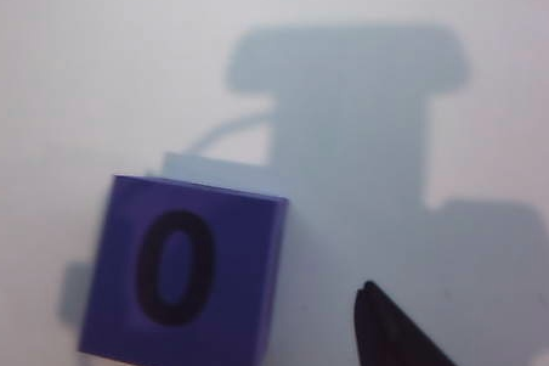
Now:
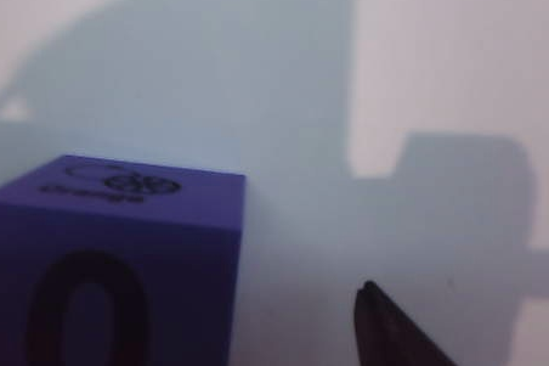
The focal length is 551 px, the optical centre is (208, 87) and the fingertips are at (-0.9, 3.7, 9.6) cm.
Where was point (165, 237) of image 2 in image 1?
[232, 204]
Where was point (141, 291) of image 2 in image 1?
[214, 237]
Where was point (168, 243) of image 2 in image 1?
[233, 208]
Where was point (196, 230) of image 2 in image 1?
[251, 201]
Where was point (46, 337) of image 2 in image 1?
[153, 265]
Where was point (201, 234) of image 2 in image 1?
[254, 203]
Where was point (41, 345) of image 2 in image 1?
[149, 271]
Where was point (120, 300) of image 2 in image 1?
[201, 243]
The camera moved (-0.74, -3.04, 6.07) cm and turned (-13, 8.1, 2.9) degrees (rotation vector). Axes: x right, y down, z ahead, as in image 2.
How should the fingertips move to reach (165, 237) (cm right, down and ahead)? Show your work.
Match in image 1: (232, 204)
Lens distortion: small
Corrected for the turn = (232, 204) rotated by (13, -8.1, -2.9) degrees = (157, 78)
Disparity in y = 78 - 237 = -159 px
Pixels from centre = 78 - 87 = -9 px
Depth = (focal length · move down - pixels from centre · move ahead) / disparity = (551 · (-3.04) - (-9) · 6.07) / (-159) = (-1675.04 - (-54.63)) / (-159) = -1620.41 / (-159) = 10.2 cm
Right of the camera = (x - centre x) · depth / focal length = (165 - 208) · 10.2 / 551 = -0.8 cm
Down from the camera = (y - centre y) · depth / focal length = (237 - 87) · 10.2 / 551 = 2.8 cm
Offset = (right, down, depth) - fingertips = (-0.8, 2.8, 10.2) - (-0.9, 3.7, 9.6) = (0.1, -0.9, 0.6) cm
Between the fingers? maybe
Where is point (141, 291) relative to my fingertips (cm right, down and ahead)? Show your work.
Match in image 1: (214, 237)
Lens distortion: small
Corrected for the turn = (214, 237) rotated by (13, -8.1, -2.9) degrees = (141, 110)
Disparity in y = 110 - 291 = -181 px
Pixels from centre = 110 - 87 = 23 px
Depth = (focal length · move down - pixels from centre · move ahead) / disparity = (551 · (-3.04) - 23 · 6.07) / (-181) = (-1675.04 - 139.61) / (-181) = -1814.65 / (-181) = 10.0 cm
Right of the camera = (x - centre x) · depth / focal length = (141 - 208) · 10.0 / 551 = -1.2 cm
Down from the camera = (y - centre y) · depth / focal length = (291 - 87) · 10.0 / 551 = 3.7 cm
Offset = (right, down, depth) - fingertips = (-1.2, 3.7, 10.0) - (-0.9, 3.7, 9.6) = (-0.3, 0.0, 0.4) cm
Between the fingers? yes
